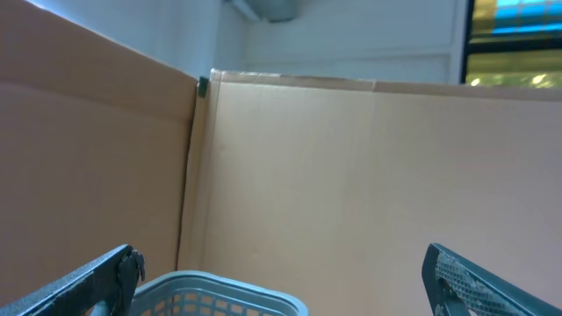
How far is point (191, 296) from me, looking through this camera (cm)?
approx. 60.1 cm
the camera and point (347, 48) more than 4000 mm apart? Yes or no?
no
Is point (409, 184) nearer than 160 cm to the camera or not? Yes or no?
yes
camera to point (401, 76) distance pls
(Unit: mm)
approx. 2360 mm
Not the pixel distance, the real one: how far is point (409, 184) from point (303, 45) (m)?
approx. 2.293 m
